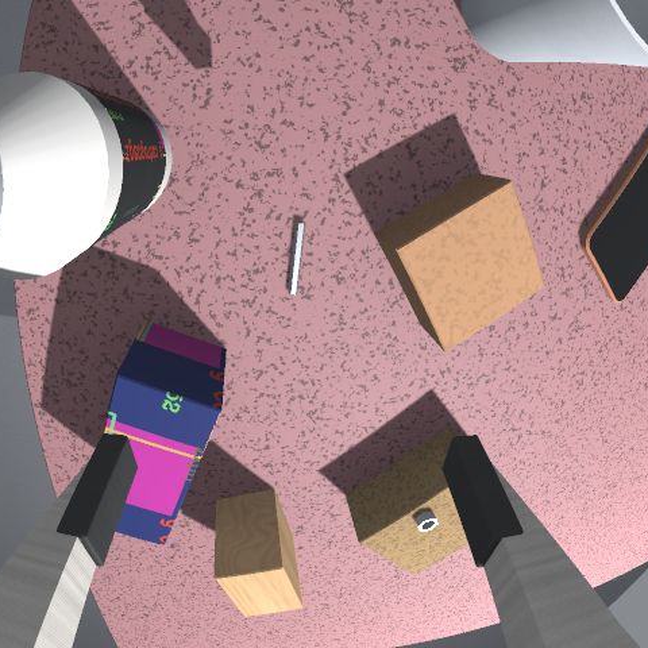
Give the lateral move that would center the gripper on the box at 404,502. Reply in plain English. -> With respect to the gripper tips, the lateral displacement of the box at 404,502 is 73mm to the right.
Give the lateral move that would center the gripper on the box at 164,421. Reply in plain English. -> With respect to the gripper tips, the lateral displacement of the box at 164,421 is 55mm to the left.
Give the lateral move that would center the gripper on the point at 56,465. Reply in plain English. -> With respect to the gripper tips, the lateral displacement of the point at 56,465 is 167mm to the left.
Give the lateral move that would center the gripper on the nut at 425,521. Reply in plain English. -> With respect to the gripper tips, the lateral displacement of the nut at 425,521 is 85mm to the right.
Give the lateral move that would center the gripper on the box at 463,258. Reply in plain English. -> With respect to the gripper tips, the lateral displacement of the box at 463,258 is 80mm to the right.
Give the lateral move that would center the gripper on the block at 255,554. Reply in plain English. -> With respect to the gripper tips, the lateral displacement of the block at 255,554 is 22mm to the left.
